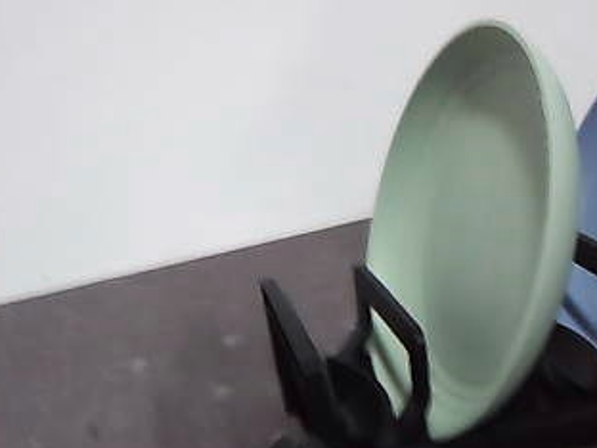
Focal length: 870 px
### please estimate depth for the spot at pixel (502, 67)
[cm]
41.0 centimetres

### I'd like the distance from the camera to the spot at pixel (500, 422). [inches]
15.4 inches

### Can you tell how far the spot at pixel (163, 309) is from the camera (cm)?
66.0 centimetres

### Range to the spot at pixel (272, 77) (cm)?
74.8 centimetres

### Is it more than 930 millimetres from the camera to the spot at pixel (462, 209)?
No

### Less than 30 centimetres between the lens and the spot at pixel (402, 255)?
No

